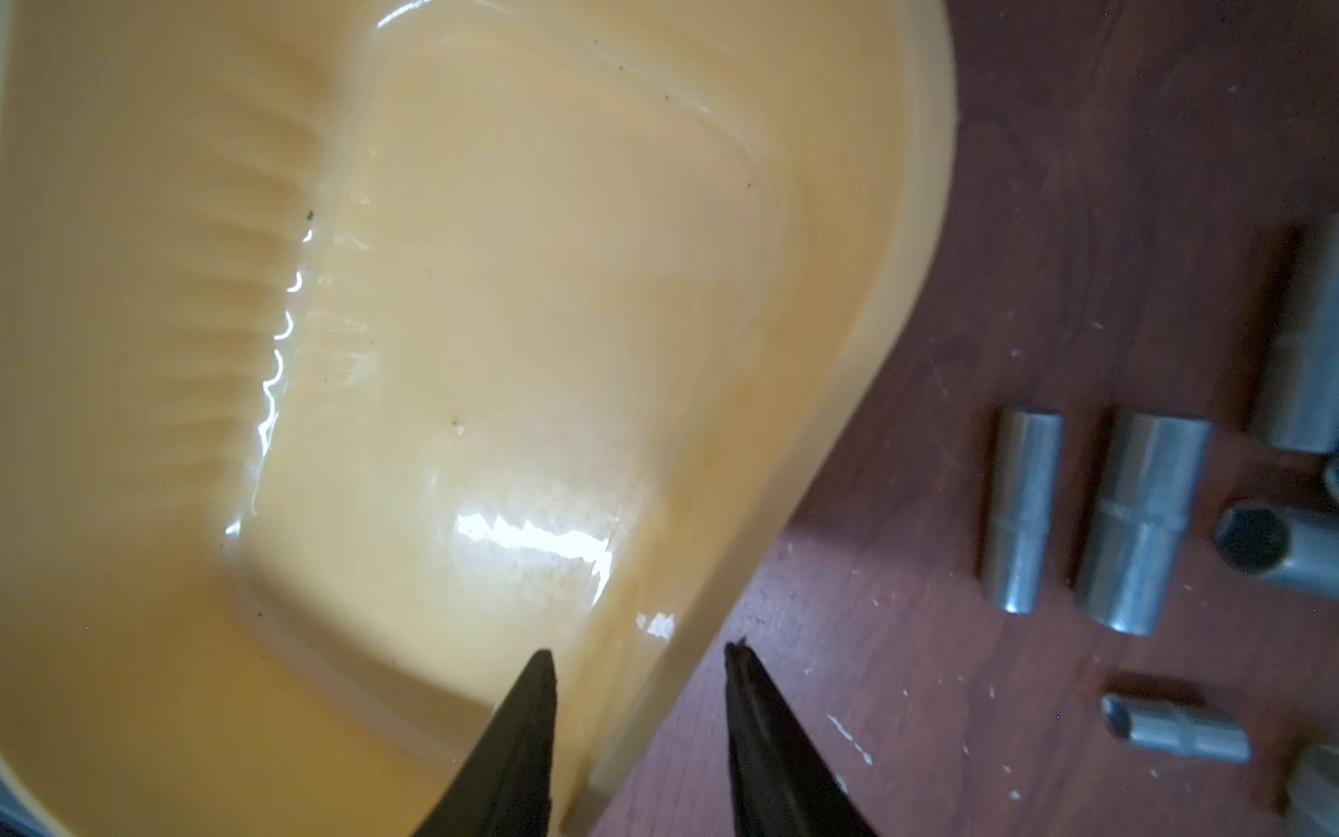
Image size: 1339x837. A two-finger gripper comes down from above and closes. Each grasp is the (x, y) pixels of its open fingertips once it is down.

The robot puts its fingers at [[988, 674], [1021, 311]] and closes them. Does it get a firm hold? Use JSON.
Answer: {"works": true}

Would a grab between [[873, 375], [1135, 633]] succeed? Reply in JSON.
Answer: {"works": false, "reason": "blocked"}

